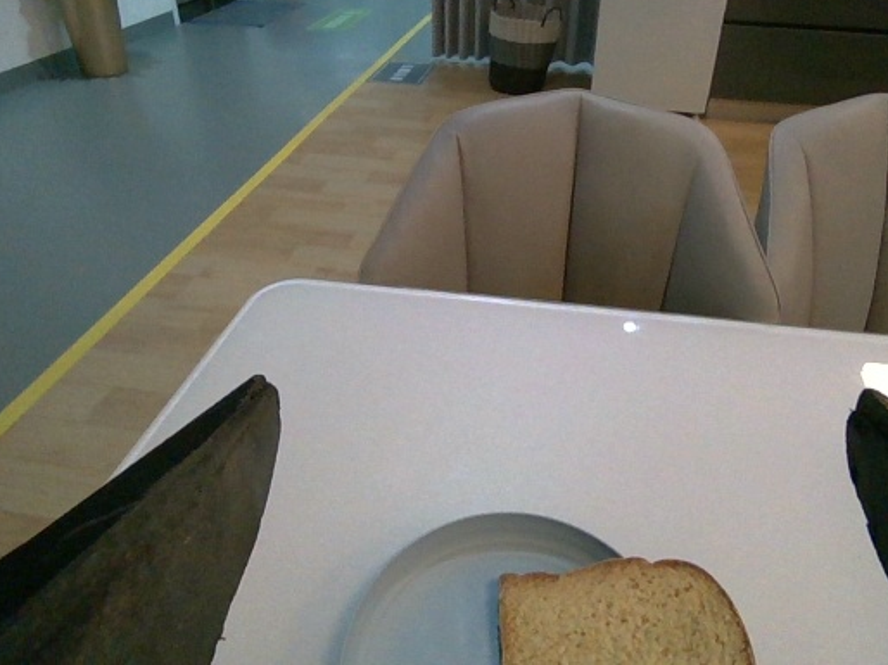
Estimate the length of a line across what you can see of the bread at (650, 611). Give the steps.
Actual size ≈ 14.4 cm
Edge pixels: (498, 611), (736, 611)
Apparent size = 736 - 498 = 238 px
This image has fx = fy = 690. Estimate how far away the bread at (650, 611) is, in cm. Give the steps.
Depth = focal length · actual size / apparent size = 690 · 14.4 / 238 = 41.7 cm
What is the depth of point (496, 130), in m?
0.815
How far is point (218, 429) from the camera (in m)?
0.084
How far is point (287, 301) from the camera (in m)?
0.785
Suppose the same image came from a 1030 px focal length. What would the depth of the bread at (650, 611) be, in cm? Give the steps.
Depth = focal length · actual size / apparent size = 1030 · 14.4 / 238 = 62.3 cm
